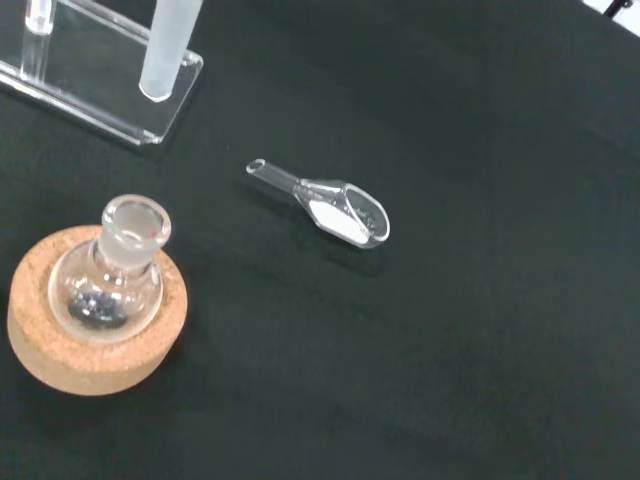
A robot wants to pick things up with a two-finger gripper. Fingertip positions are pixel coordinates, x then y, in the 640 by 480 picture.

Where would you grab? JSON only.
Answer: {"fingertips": [[299, 222], [323, 175]]}

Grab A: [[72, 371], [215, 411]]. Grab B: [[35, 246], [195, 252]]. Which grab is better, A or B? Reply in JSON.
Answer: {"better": "B", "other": "slips"}

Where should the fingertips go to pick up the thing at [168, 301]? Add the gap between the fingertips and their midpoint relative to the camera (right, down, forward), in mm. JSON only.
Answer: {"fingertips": [[43, 221], [197, 279]], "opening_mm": 69, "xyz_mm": [-88, 5, 269]}

